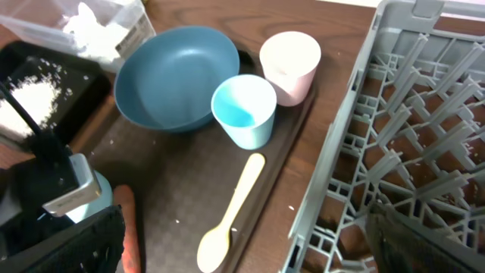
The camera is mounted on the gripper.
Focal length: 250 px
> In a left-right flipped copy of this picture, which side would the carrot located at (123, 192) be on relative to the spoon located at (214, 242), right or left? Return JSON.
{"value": "right"}
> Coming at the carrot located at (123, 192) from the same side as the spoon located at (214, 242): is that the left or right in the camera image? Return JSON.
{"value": "right"}
